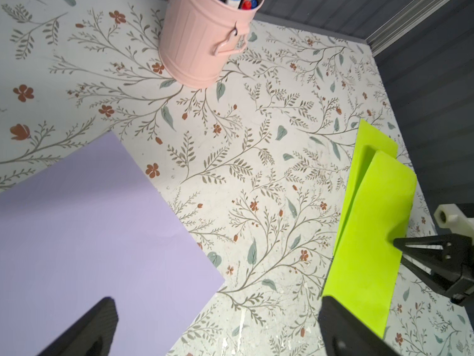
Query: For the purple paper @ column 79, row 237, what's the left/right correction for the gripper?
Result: Close to 5.3 in left.
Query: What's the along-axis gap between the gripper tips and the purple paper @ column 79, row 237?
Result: It's 4.0 in.
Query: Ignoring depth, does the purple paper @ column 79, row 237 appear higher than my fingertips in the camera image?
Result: Yes.
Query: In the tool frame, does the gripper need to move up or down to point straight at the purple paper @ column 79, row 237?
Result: Shift down.
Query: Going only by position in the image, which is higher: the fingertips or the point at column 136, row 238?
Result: The point at column 136, row 238 is higher in the image.
